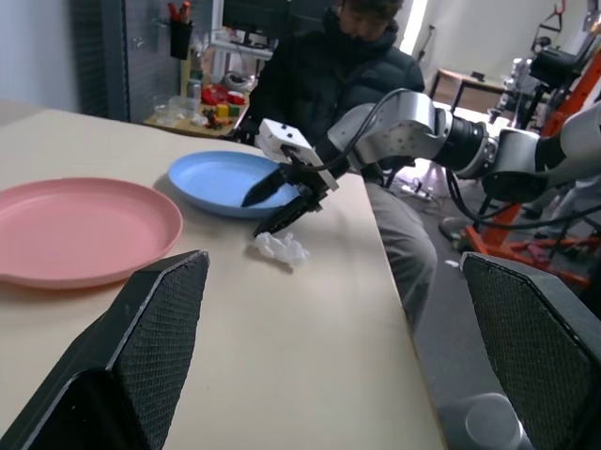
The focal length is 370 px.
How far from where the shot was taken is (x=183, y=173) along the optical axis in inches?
20.70

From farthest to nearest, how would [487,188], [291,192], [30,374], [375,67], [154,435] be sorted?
[375,67], [291,192], [487,188], [30,374], [154,435]

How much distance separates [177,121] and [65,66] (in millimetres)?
367

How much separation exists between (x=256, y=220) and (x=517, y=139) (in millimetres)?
319

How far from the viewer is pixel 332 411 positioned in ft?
0.859

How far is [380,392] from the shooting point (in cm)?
28.4

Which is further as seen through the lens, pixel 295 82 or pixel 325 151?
pixel 295 82

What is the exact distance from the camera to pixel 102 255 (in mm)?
347

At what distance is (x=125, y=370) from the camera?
5.9 cm

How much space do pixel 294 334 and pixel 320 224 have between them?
0.207 meters

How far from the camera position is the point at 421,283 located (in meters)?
0.954

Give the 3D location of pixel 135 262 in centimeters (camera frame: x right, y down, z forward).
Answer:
(-15.3, 3.1, 34.6)

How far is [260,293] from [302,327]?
5.5 cm

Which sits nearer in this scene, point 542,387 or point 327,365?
point 542,387

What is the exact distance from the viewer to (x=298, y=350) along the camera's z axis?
30.4 cm

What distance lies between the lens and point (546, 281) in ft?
0.243

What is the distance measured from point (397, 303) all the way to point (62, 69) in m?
1.119

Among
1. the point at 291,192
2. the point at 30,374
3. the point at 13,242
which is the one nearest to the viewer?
the point at 30,374

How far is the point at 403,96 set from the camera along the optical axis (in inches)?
16.10

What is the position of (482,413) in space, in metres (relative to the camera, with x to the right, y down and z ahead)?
(0.211, 0.213, 0.420)

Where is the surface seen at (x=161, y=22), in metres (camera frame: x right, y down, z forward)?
(-0.454, -0.691, 1.209)

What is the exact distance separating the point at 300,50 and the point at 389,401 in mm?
1040

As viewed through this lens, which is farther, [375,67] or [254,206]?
[375,67]
